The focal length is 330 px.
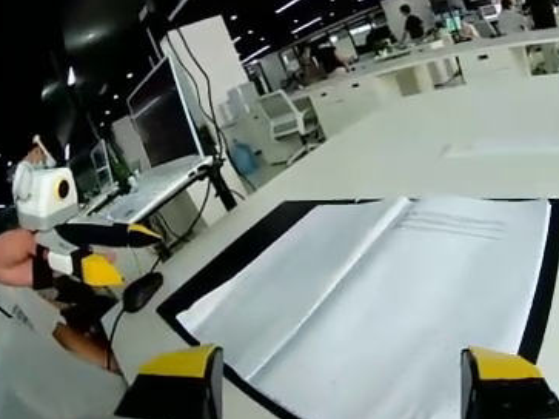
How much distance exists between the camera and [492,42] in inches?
76.17

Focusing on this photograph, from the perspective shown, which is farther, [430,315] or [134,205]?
[134,205]

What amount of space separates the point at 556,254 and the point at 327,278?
0.231 metres

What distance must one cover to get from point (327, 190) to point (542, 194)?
371 mm

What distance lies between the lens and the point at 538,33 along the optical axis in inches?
72.34

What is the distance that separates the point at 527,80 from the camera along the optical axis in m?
0.685

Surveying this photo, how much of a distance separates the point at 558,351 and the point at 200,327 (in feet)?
1.191

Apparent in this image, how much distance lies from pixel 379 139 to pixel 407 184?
0.303 meters

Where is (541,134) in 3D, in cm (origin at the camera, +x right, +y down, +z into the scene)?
(42.0, -12.7, 39.4)

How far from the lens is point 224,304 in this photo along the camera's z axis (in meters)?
0.390

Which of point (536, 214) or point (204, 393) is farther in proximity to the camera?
point (536, 214)

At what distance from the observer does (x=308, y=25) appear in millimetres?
5192

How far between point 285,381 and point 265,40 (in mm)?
5980

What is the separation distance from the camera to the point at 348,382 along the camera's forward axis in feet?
0.678

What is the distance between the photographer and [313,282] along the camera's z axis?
0.344 metres

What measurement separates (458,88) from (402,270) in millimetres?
911

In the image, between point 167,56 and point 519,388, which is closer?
point 519,388

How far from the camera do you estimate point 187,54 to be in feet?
13.443

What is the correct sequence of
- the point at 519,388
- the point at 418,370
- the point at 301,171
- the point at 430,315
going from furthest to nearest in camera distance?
the point at 301,171 > the point at 430,315 > the point at 418,370 > the point at 519,388

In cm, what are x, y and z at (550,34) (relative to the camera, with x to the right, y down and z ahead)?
(200.8, -140.0, 157.6)

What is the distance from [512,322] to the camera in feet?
0.580

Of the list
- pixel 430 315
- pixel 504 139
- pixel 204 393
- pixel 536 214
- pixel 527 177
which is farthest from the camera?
pixel 504 139

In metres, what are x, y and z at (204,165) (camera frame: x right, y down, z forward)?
(-0.157, -0.089, 0.657)
